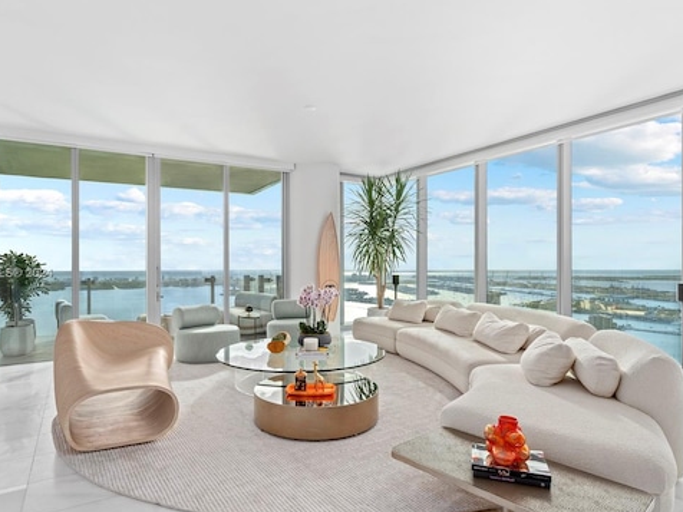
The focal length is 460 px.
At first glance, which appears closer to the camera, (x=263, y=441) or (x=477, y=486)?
(x=477, y=486)

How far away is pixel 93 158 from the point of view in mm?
5963

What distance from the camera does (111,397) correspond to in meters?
3.78

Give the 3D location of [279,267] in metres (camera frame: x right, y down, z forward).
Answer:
(-1.04, 0.20, 7.50)

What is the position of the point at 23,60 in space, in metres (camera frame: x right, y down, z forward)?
(-2.53, -1.54, 3.62)

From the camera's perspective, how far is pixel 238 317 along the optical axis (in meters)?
6.95

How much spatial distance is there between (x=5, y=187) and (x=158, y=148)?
1862mm

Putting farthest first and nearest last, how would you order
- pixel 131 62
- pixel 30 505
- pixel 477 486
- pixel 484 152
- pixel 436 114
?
pixel 484 152 → pixel 436 114 → pixel 131 62 → pixel 30 505 → pixel 477 486

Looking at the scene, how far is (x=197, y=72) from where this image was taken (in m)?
3.85

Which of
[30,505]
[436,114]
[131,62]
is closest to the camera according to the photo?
[30,505]

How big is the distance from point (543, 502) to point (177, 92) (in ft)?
13.9

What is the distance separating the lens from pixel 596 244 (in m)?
5.32

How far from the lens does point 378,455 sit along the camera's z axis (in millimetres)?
2834

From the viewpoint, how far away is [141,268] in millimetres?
6208

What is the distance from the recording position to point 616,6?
2.99 m

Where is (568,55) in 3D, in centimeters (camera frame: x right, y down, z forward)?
(175, -155, 365)

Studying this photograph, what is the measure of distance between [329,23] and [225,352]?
280 cm

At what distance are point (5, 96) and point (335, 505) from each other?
187 inches

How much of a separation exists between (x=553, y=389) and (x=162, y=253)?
524 centimetres

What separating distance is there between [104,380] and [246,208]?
14.7 ft

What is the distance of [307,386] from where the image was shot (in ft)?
11.1

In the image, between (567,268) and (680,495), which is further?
(567,268)

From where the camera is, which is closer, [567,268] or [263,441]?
[263,441]
